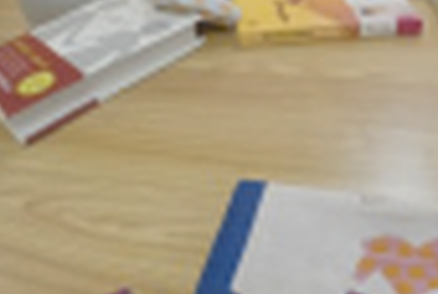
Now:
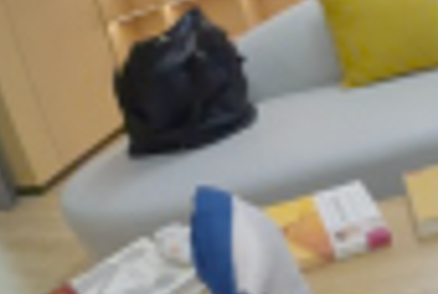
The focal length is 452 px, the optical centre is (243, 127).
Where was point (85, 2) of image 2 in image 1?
out of view
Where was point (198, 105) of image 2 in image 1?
out of view
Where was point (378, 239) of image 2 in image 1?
[407, 26]
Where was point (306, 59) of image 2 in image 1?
out of view
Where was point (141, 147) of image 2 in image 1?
out of view
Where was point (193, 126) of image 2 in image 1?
out of view
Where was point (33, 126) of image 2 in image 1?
out of view
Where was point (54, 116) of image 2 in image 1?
out of view
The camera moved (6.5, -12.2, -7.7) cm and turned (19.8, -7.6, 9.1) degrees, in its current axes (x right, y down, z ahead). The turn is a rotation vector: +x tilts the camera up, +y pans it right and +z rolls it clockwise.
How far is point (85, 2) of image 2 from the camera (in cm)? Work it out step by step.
In image 1: out of view, so can't triangulate
Depth ≈ 293.7 cm
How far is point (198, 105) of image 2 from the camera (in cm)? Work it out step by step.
In image 1: out of view, so can't triangulate
Depth ≈ 120.1 cm
